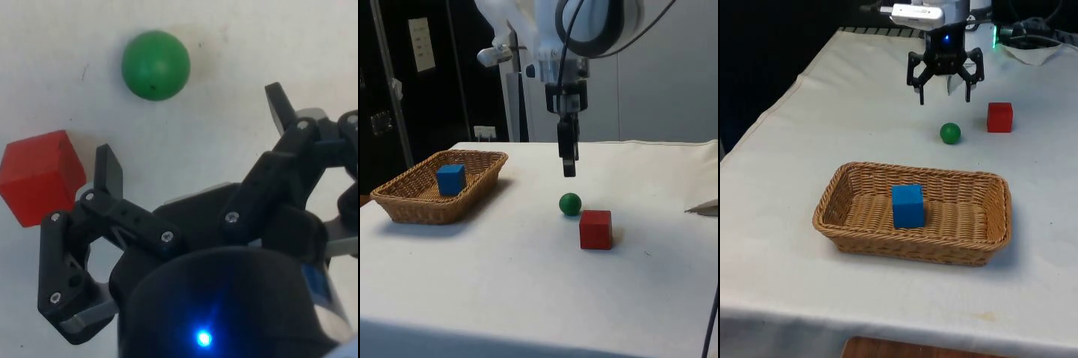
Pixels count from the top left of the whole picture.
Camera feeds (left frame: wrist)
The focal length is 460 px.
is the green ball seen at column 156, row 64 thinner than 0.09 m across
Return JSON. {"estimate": true}
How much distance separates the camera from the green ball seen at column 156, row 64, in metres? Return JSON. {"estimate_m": 0.279}
